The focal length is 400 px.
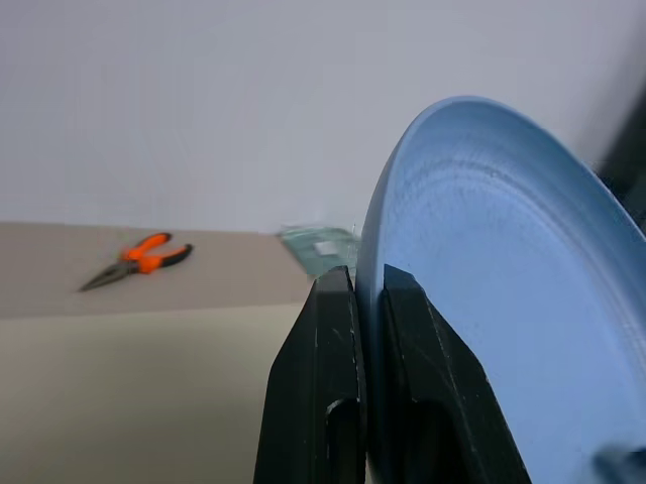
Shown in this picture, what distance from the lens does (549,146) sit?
18.6 cm

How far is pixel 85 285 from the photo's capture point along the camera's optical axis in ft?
1.386

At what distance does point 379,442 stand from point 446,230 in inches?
3.80

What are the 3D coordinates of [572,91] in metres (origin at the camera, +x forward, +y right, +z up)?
(0.864, 0.547, 0.337)

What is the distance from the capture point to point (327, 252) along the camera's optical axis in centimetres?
64.7

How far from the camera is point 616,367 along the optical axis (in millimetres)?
187

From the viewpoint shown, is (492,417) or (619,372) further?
(619,372)

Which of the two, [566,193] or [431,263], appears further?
[566,193]

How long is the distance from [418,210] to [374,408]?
84 millimetres

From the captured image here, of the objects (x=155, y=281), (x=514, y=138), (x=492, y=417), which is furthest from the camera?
(x=155, y=281)

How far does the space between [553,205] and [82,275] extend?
1.486 feet

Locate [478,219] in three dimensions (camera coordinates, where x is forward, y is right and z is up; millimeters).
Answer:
(165, 64, 10)

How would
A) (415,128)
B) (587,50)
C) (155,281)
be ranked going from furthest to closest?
(587,50) > (155,281) > (415,128)

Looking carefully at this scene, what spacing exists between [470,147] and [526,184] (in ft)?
0.143

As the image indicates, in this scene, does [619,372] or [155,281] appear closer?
[619,372]

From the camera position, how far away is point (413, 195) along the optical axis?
0.138 m

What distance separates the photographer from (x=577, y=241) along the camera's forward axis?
0.201 meters

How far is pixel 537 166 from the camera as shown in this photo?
0.188 m

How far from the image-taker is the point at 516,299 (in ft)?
0.538

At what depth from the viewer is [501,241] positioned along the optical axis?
0.171 m

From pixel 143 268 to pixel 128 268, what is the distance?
1.7 centimetres

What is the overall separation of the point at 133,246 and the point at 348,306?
20.10 inches

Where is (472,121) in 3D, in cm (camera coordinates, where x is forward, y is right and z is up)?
(16.0, 6.0, 5.0)
